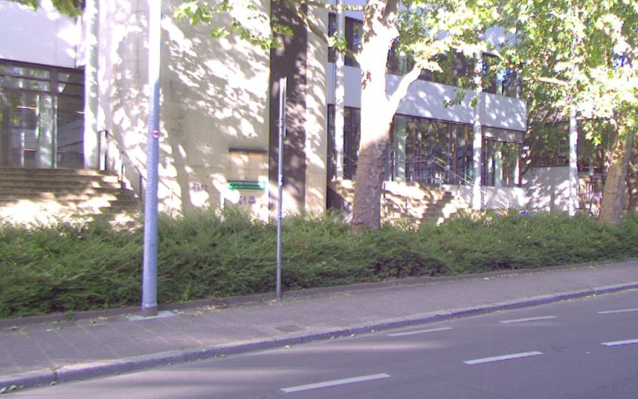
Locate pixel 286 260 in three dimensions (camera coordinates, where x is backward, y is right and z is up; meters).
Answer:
(-10.01, -0.51, -0.95)

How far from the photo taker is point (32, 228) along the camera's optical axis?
8.84 metres

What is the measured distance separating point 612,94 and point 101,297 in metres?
12.3

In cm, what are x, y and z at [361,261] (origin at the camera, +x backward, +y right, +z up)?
(-1054, 74, -102)

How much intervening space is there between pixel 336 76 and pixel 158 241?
43.9 feet

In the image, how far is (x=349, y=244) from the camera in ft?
35.5

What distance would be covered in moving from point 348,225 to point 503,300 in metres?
3.59

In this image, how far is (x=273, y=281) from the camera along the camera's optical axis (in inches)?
376

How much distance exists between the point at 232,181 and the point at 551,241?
8969 mm

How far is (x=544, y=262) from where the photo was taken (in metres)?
13.7

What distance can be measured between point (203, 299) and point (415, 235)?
4.72 meters

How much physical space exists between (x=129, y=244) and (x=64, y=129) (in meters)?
14.6

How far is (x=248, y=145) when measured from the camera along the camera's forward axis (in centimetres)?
1832

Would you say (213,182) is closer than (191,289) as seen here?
No

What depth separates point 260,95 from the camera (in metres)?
18.5

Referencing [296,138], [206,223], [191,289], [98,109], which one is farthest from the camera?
[296,138]

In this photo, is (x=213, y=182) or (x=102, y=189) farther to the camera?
(x=213, y=182)

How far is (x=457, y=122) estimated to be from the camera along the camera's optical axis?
120 feet

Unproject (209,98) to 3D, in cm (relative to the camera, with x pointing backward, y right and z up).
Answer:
(-1762, -303, 273)

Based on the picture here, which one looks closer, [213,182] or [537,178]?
[213,182]

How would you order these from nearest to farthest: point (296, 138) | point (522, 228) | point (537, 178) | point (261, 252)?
point (261, 252)
point (522, 228)
point (296, 138)
point (537, 178)

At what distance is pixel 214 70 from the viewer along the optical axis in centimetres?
1770

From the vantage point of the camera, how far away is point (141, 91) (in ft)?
55.5
